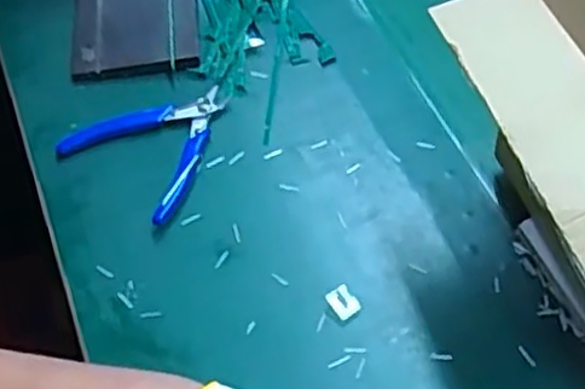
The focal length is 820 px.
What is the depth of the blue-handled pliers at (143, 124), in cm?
60.6
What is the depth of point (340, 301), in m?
0.534
